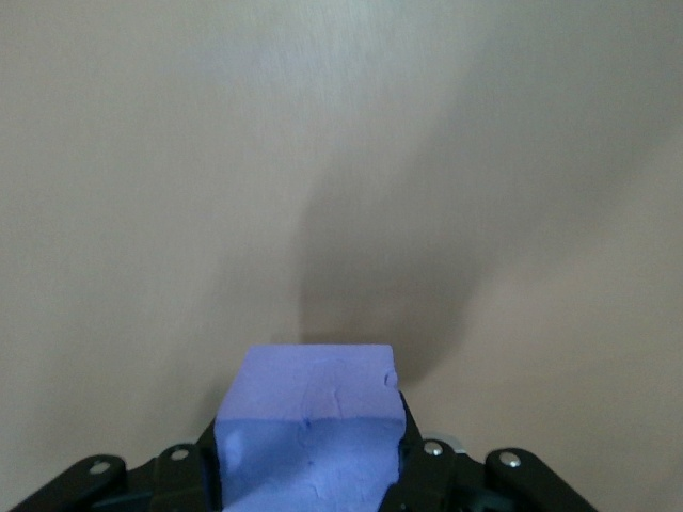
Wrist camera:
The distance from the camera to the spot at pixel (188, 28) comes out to 18.5 cm.
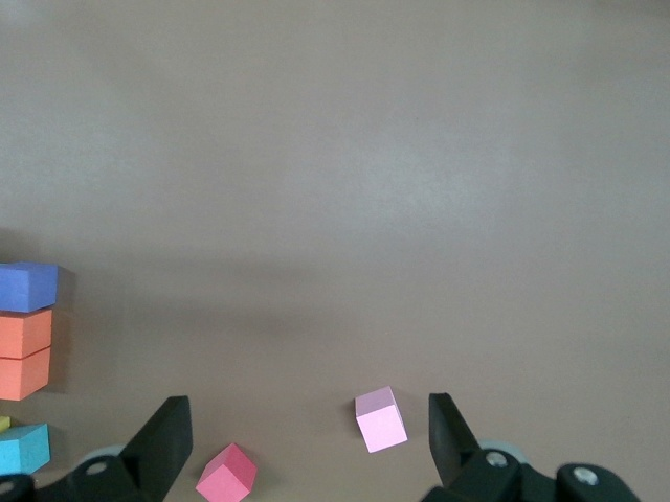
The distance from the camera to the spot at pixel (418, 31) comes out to 59.8 cm.
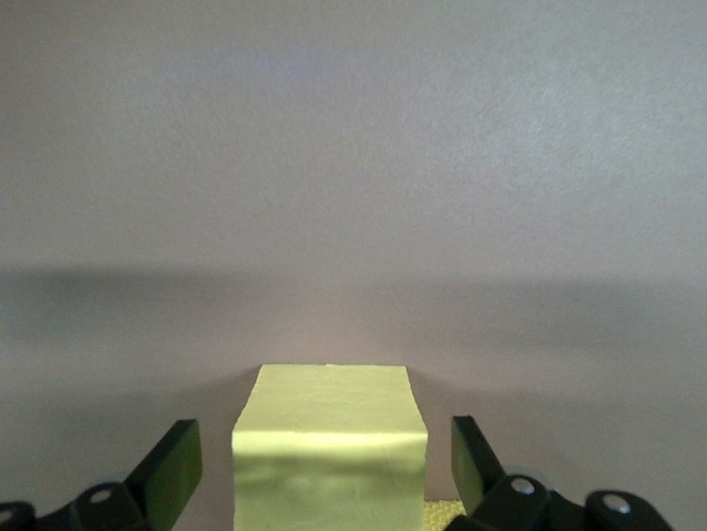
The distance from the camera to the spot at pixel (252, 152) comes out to 17.9 cm.
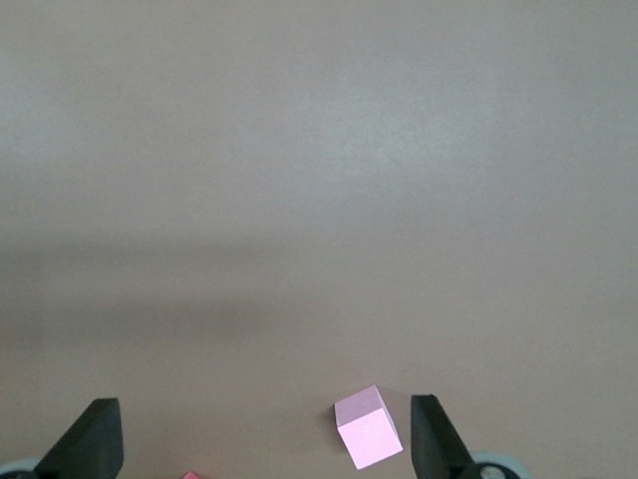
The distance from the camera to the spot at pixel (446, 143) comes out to 61.6 cm.
